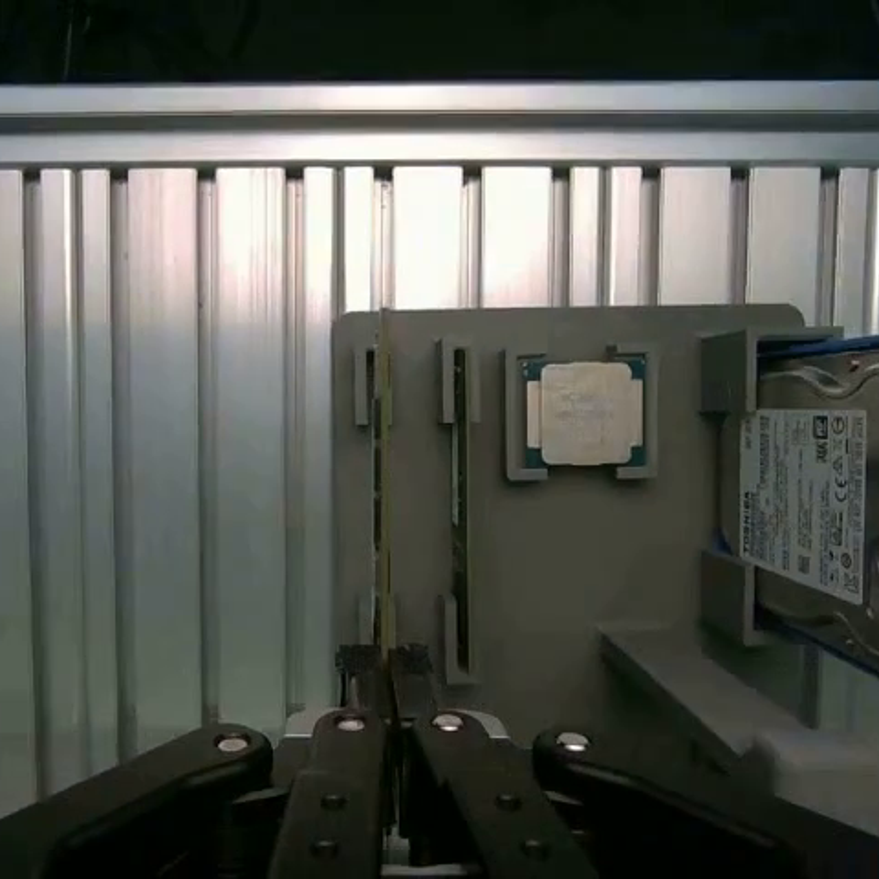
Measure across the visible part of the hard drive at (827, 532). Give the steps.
Real span ~ 10.3 cm
Opposite edges: (827, 343), (827, 647)
Span in pixels = 647 - 343 = 304 px
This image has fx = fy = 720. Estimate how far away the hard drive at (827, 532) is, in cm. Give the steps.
Distance from the camera = focal length * real span / span in pixels = 720 * 10.3 / 304 = 24.4 cm
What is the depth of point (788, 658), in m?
0.321
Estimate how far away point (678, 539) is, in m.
0.316
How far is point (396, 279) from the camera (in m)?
0.323
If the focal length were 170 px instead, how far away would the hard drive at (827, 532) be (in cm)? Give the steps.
Distance from the camera = focal length * real span / span in pixels = 170 * 10.3 / 304 = 5.8 cm
